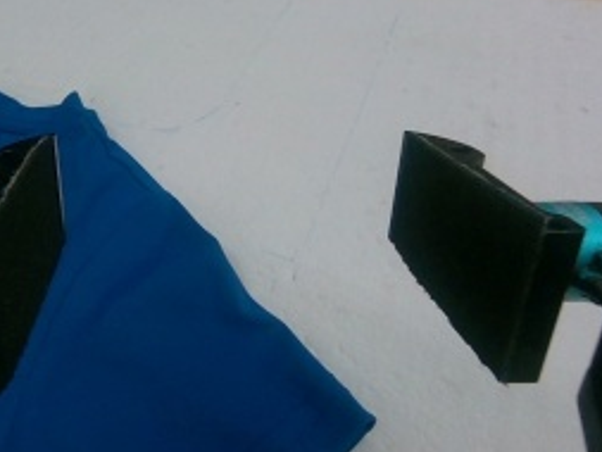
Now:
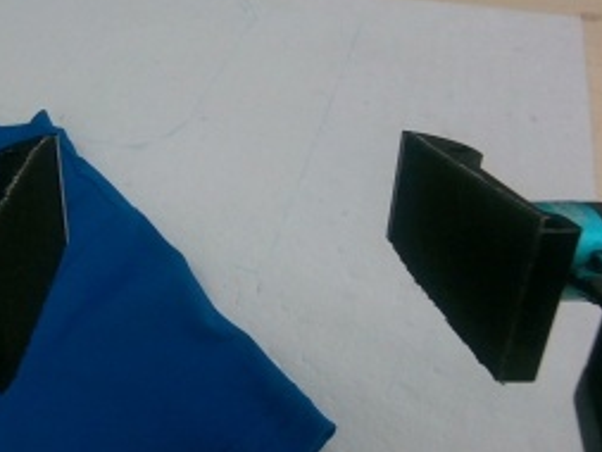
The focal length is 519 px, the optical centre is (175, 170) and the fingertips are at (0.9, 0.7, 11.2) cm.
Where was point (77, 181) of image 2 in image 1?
[108, 164]
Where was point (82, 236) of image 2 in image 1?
[112, 221]
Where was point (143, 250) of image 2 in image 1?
[175, 235]
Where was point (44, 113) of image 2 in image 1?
[75, 94]
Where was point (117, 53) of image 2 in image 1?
[149, 36]
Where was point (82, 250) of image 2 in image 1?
[110, 235]
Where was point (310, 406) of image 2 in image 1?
[348, 398]
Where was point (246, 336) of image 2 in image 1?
[281, 324]
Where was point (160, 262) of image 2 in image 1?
[193, 247]
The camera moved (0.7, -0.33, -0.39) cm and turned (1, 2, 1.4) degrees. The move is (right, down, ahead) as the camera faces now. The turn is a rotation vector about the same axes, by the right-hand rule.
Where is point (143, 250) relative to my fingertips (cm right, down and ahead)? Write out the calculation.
In image 1: (175, 235)
Lens distortion: small
Corrected for the turn = (175, 235) rotated by (-1, -2, -1.4) degrees = (159, 244)
Shift in x = 159 - 143 = 16 px
Pixels from centre = 159 - 175 = -16 px
Depth = (focal length × move right - pixels from centre × move ahead) / shift = (519 × 0.7 - (-16) × (-0.39)) / 16 = (363.3 - 6.24) / 16 = 357.06 / 16 = 22.3 cm
Right of the camera = (x - centre x) × depth / focal length = (143 - 175) × 22.3 / 519 = -1.4 cm
Down from the camera = (y - centre y) × depth / focal length = (250 - 170) × 22.3 / 519 = 3.4 cm
Offset = (right, down, depth) - fingertips = (-1.4, 3.4, 22.3) - (0.9, 0.7, 11.2) = (-2.3, 2.7, 11.1) cm
Is that point where the fingertips would close? no
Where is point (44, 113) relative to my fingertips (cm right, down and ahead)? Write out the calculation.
In image 1: (75, 94)
Lens distortion: small
Corrected for the turn = (75, 94) rotated by (-1, -2, -1.4) degrees = (55, 105)
Shift in x = 55 - 44 = 11 px
Pixels from centre = 55 - 175 = -120 px
Depth = (focal length × move right - pixels from centre × move ahead) / shift = (519 × 0.7 - (-120) × (-0.39)) / 11 = (363.3 - 46.8) / 11 = 316.5 / 11 = 28.8 cm
Right of the camera = (x - centre x) × depth / focal length = (44 - 175) × 28.8 / 519 = -7.3 cm
Down from the camera = (y - centre y) × depth / focal length = (113 - 170) × 28.8 / 519 = -3.2 cm
Offset = (right, down, depth) - fingertips = (-7.3, -3.2, 28.8) - (0.9, 0.7, 11.2) = (-8.2, -3.9, 17.6) cm
Is that point where the fingertips would close? no
